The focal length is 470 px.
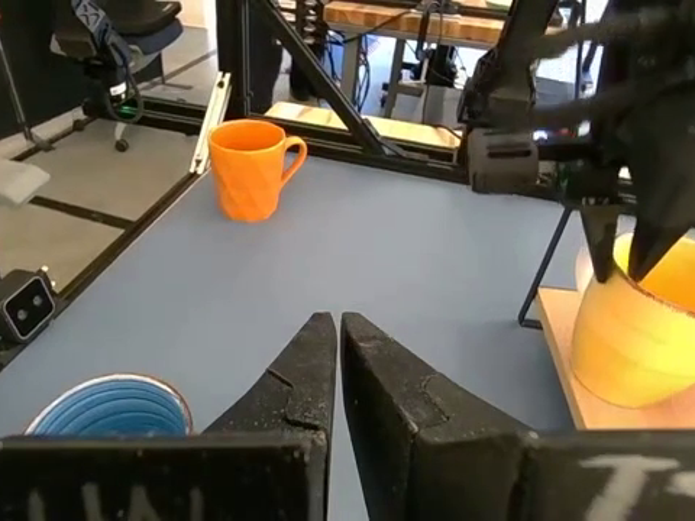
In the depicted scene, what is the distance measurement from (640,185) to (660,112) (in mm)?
35

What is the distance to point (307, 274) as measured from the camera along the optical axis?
1.643 feet

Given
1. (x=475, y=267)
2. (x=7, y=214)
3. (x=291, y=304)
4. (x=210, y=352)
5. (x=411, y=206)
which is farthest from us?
(x=7, y=214)

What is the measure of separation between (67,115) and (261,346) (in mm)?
3107

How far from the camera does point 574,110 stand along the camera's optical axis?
0.26 m

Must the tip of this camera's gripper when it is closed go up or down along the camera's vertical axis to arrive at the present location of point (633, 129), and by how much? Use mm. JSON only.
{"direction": "up", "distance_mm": 81}

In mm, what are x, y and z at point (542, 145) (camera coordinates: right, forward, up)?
(106, 270, 63)

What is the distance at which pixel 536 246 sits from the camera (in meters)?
0.58

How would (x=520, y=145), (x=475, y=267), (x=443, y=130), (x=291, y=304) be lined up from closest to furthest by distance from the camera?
(x=520, y=145) < (x=291, y=304) < (x=475, y=267) < (x=443, y=130)

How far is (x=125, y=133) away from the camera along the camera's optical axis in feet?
9.03

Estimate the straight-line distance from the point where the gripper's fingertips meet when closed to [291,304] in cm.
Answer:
35.7

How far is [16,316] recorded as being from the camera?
0.37m

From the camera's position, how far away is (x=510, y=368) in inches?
16.82

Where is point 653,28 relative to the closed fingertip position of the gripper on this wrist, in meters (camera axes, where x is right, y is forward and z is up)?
(0.135, 0.110, 0.120)

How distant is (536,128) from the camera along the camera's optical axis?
0.897 ft

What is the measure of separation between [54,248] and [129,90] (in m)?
1.40

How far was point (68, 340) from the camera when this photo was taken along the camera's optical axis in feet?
1.29

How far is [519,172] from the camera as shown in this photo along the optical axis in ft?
0.85

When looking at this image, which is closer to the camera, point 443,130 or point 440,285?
point 440,285

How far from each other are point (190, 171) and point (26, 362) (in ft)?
1.17

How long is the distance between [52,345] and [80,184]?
7.331 feet

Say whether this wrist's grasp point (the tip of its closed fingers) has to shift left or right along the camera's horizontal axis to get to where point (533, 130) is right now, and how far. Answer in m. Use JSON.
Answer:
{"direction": "right", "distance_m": 0.103}

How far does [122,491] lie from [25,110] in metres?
3.26

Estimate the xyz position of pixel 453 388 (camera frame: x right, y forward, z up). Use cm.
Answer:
(1.6, 7.4, -1.9)

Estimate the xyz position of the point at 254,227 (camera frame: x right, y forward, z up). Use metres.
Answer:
(-0.113, 0.561, 0.039)

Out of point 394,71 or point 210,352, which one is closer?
point 210,352

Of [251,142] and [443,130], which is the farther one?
[443,130]
